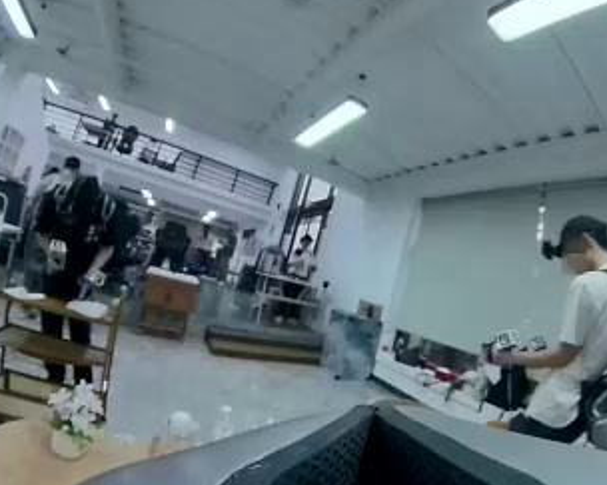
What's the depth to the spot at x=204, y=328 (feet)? about 12.7 ft
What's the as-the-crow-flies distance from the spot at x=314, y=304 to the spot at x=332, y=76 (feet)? about 11.2 ft
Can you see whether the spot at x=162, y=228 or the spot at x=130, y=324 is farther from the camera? the spot at x=162, y=228
